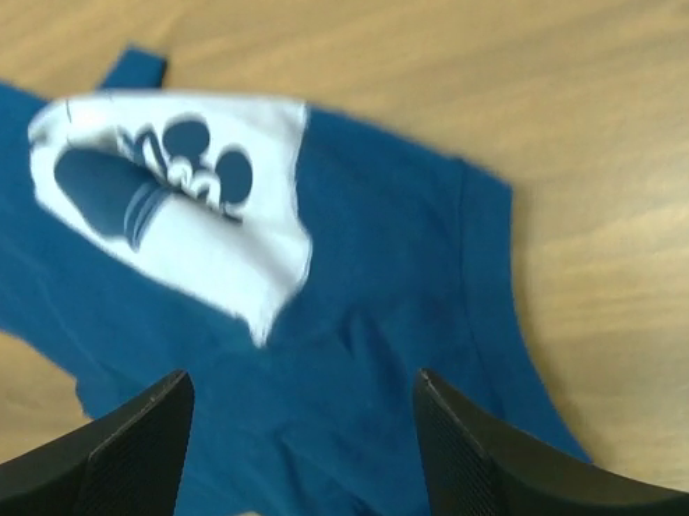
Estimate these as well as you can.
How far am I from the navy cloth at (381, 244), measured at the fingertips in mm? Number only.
123
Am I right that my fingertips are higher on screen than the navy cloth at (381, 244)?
no
